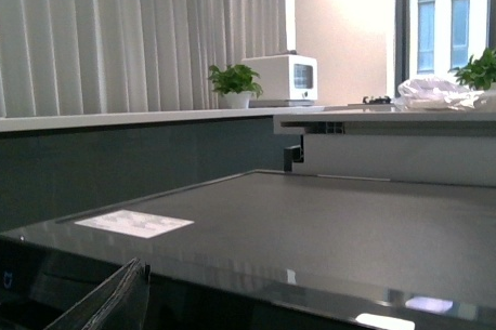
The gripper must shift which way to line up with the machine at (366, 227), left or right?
right
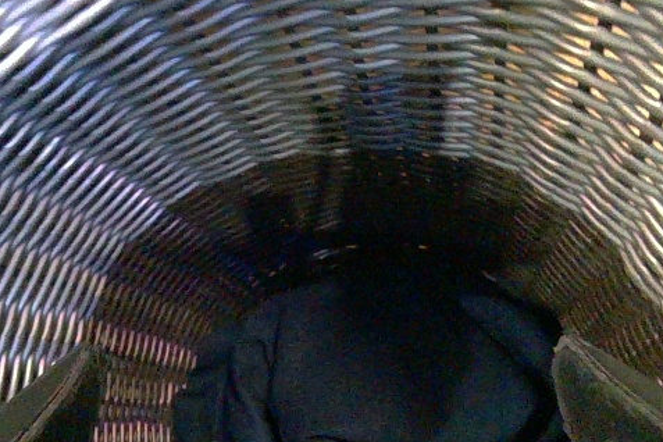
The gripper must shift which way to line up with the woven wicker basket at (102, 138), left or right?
left
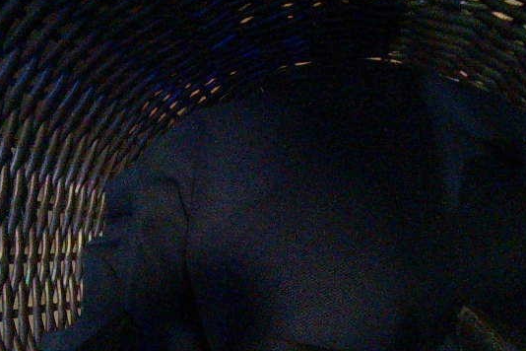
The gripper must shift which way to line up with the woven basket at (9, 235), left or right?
left
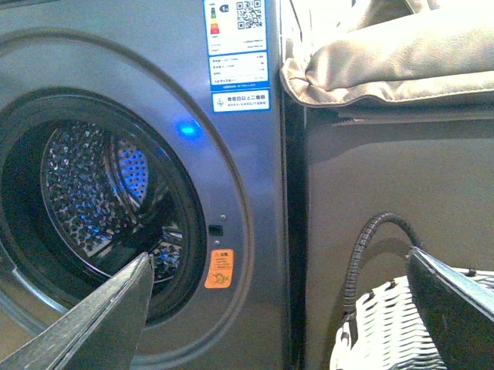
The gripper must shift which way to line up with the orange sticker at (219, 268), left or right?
left
